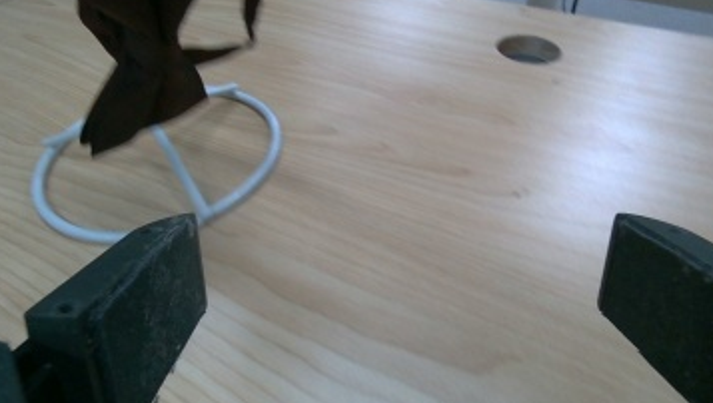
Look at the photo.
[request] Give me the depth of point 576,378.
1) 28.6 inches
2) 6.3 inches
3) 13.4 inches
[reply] 2) 6.3 inches
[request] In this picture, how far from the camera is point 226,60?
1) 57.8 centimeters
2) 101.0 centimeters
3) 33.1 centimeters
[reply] 3) 33.1 centimeters
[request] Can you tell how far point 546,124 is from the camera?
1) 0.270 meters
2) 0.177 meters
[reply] 1) 0.270 meters
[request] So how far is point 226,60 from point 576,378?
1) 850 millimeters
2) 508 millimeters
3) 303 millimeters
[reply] 3) 303 millimeters
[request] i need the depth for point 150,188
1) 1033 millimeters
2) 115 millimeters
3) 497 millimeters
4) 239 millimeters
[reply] 4) 239 millimeters
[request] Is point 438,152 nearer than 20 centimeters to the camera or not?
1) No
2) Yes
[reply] 1) No
